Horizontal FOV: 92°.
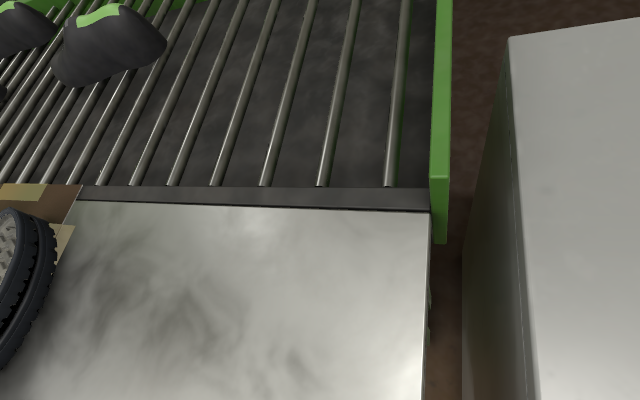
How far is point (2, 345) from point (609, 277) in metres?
0.50

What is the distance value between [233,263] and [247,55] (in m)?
0.42

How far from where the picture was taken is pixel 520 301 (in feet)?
0.71

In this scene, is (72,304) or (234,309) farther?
(72,304)

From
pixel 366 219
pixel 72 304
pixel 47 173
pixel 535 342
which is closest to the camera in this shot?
pixel 535 342

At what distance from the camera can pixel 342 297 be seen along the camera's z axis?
22.6 centimetres

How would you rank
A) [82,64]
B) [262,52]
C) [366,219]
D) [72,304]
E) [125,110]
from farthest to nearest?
1. [125,110]
2. [82,64]
3. [262,52]
4. [72,304]
5. [366,219]

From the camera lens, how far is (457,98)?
1.13 m

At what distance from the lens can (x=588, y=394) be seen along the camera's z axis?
169 mm

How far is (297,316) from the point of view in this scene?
0.23 m

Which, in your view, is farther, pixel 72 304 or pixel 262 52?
pixel 262 52

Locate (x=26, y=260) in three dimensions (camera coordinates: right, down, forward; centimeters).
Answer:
(-30.2, 6.2, 31.8)

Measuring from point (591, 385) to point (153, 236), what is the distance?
0.36 metres

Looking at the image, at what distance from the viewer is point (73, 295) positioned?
0.32m

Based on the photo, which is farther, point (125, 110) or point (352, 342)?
point (125, 110)

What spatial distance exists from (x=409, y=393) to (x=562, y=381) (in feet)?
0.28

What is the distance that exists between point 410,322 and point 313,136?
278mm

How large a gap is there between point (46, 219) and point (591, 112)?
57.7 centimetres

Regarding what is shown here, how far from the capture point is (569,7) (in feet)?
3.72

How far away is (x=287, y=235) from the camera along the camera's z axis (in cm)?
26.3

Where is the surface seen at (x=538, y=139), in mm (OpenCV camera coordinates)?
(167, -46, 236)

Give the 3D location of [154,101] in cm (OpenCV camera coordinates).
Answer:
(-31.3, -18.6, 58.4)

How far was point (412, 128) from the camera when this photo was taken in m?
0.37
